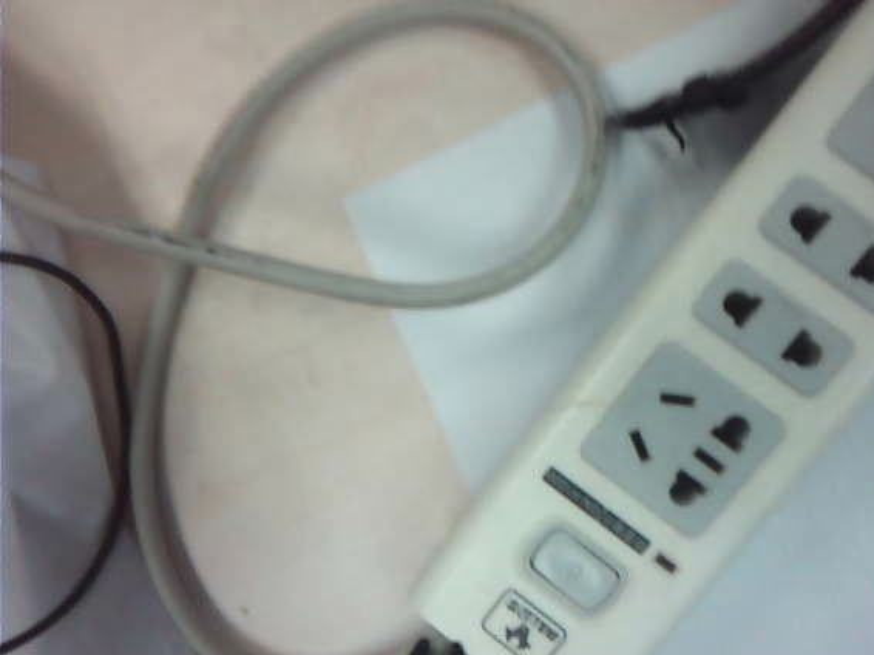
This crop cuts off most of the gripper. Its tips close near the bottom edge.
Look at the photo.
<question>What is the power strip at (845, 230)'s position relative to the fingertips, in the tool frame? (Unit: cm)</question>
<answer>right: 8.3, up: 3.2, forward: 8.6</answer>
